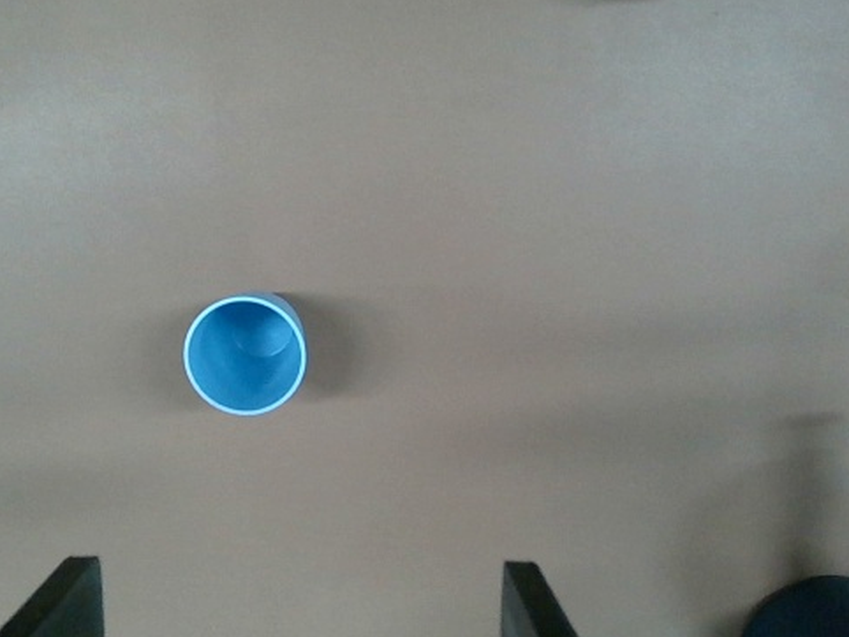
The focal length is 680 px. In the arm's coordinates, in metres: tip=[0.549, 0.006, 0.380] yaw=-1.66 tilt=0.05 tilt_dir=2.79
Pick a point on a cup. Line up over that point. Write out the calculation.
Cup: pixel (245, 345)
Where the gripper would land: (340, 327)
Gap right in the picture ≈ -0.075 m
Gap up in the picture ≈ -0.013 m
Picture right, in the arm's axes = (cos(yaw), sin(yaw)) = (cos(-1.66), sin(-1.66)) = (-0.089, -0.996)
Picture up, in the arm's axes = (-sin(yaw), cos(yaw)) = (0.996, -0.089)
Move = gap right × picture right + gap up × picture up = -0.075 × (-0.089, -0.996) + (-0.013) × (0.996, -0.089) = (-0.006, 0.076) m
New position = tip + move = (0.549, 0.006) + (-0.006, 0.076) = (0.543, 0.082) m
Length of the move = √((-0.006)² + 0.076²) = 0.076 m
Lined up before the move (within 0.02 m)? 0.076 ≥ 0.02, so no
